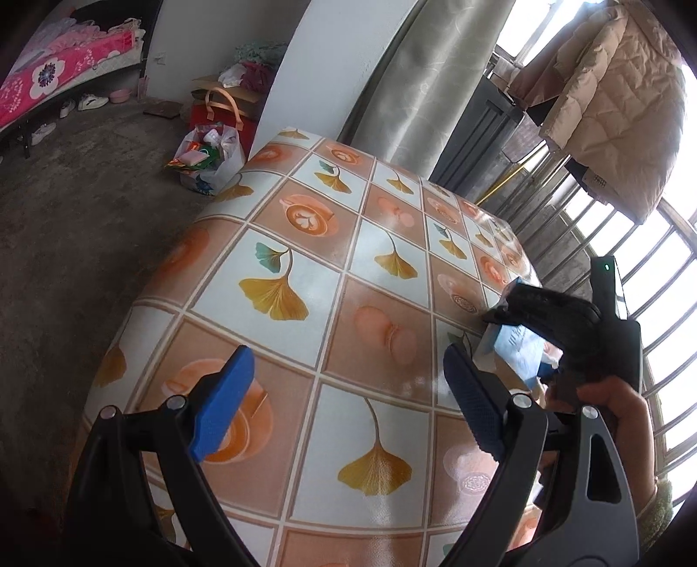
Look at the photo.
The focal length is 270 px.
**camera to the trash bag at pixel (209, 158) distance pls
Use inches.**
34.1 in

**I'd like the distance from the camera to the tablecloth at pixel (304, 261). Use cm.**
22.5 cm

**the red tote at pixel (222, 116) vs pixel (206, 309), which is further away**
the red tote at pixel (222, 116)

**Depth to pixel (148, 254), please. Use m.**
0.628 m

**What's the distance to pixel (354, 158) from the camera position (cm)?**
41.4 cm

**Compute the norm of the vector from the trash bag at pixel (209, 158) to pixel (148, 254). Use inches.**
18.3 in

